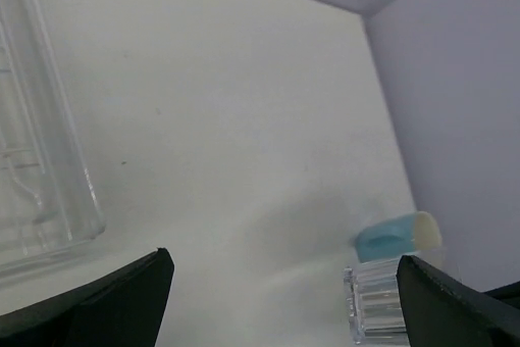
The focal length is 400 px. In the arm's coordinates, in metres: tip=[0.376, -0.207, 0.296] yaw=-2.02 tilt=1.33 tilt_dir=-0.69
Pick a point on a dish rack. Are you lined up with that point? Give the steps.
Dish rack: at (37, 208)
Spot straight below the gripper: (65, 313)
Gap right in the picture ≈ -0.040 m
Gap up in the picture ≈ 0.085 m
Picture right, in the arm's axes = (cos(yaw), sin(yaw)) = (cos(-2.02), sin(-2.02)) = (-0.434, -0.901)
Picture up, in the arm's axes = (-sin(yaw), cos(yaw)) = (0.901, -0.434)
Move = gap right * picture right + gap up * picture up = -0.040 * (-0.434, -0.901) + 0.085 * (0.901, -0.434) = (0.094, -0.001) m
New position = tip + move = (0.376, -0.207) + (0.094, -0.001) = (0.470, -0.208) m
Distance to move = sqrt(0.094^2 + (-0.001)^2) = 0.094 m
Lined up (within 0.02 m)? 0.094 >= 0.02, so no
